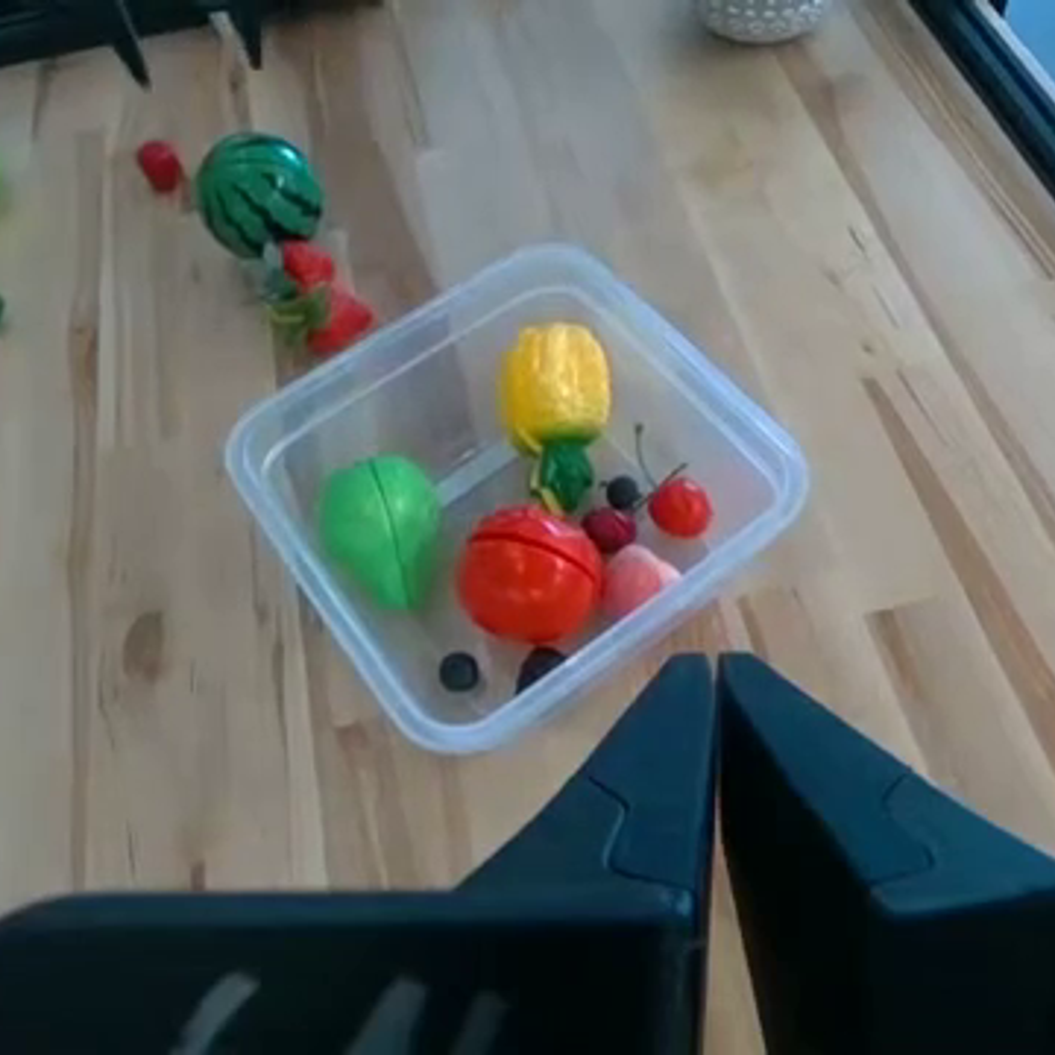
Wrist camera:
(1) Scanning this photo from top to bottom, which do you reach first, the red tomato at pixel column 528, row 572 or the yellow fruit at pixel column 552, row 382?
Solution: The yellow fruit
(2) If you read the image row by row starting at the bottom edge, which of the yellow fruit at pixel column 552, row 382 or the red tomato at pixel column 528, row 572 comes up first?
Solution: The red tomato
